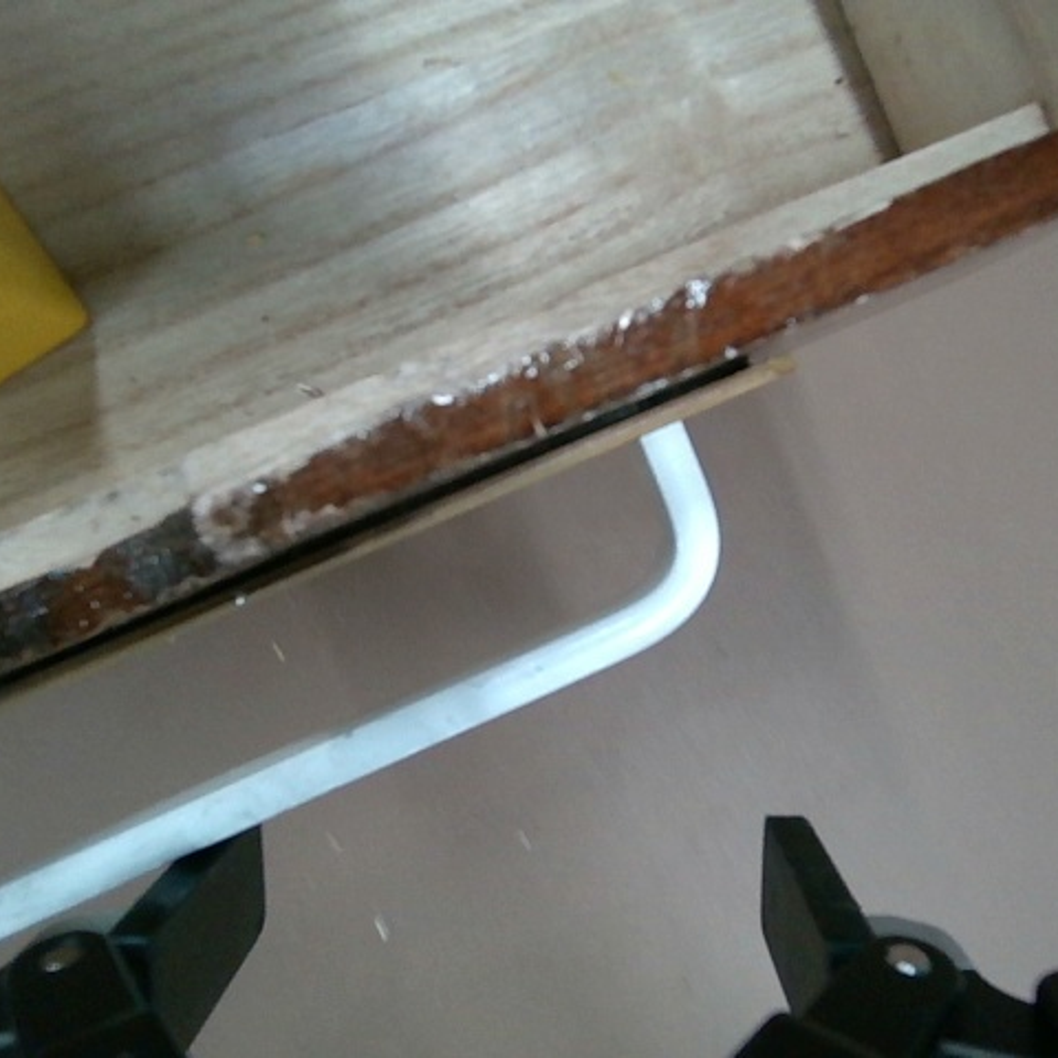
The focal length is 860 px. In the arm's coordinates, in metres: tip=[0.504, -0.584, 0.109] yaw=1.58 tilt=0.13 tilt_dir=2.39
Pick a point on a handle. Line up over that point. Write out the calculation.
Handle: at (591, 651)
Where the gripper would land: (502, 730)
Gap right in the picture ≈ 0.015 m
Gap up in the picture ≈ 0.042 m
Picture right, in the arm's axes = (cos(yaw), sin(yaw)) = (cos(1.58), sin(1.58)) = (-0.009, 1.000)
Picture up, in the arm's axes = (-sin(yaw), cos(yaw)) = (-1.000, -0.009)
Move = gap right × picture right + gap up × picture up = 0.015 × (-0.009, 1.000) + 0.042 × (-1.000, -0.009) = (-0.042, 0.015) m
Goal = tip + move = (0.504, -0.584) + (-0.042, 0.015) = (0.462, -0.569) m
Length of the move = √((-0.042)² + 0.015²) = 0.045 m
Lined up before moving (within 0.02 m)? 0.045 ≥ 0.02, so no
